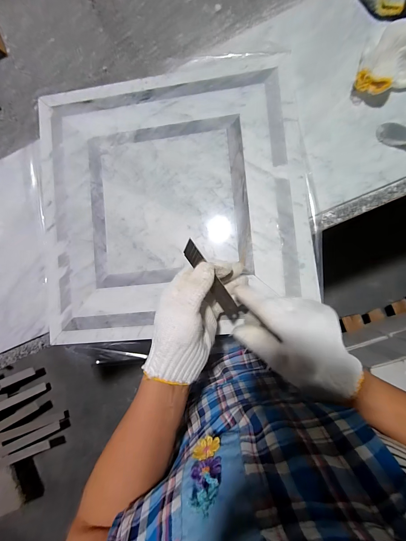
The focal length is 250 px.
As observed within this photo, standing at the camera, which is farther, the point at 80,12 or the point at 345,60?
the point at 80,12

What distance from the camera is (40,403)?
123.8cm

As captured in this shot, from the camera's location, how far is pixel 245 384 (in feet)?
1.142

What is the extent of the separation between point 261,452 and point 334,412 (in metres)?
0.074

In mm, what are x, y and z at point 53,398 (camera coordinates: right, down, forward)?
(-780, 671, 1287)

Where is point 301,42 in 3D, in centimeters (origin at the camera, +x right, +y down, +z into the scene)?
(14.8, -34.2, 37.4)

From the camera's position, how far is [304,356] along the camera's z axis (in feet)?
0.774

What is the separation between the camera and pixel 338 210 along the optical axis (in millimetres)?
361

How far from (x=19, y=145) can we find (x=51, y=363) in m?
1.192

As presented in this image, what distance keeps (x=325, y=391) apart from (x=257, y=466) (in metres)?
0.109

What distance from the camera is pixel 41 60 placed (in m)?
0.457

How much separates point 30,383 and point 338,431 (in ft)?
4.860

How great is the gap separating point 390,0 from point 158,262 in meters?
0.495

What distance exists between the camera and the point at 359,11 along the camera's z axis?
372mm

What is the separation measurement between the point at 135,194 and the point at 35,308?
241 millimetres

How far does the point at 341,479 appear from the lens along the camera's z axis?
161 mm

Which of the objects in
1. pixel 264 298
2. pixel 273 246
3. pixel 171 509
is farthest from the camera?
pixel 273 246

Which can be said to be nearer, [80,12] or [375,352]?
[80,12]

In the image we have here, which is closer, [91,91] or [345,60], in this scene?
[345,60]

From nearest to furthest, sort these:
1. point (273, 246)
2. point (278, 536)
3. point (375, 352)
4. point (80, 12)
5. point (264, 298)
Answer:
1. point (278, 536)
2. point (264, 298)
3. point (273, 246)
4. point (80, 12)
5. point (375, 352)

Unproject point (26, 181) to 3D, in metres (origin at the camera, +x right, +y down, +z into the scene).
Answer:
(-0.288, -0.146, 0.411)

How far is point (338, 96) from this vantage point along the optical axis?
14.29 inches

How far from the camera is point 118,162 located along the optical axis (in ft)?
1.275
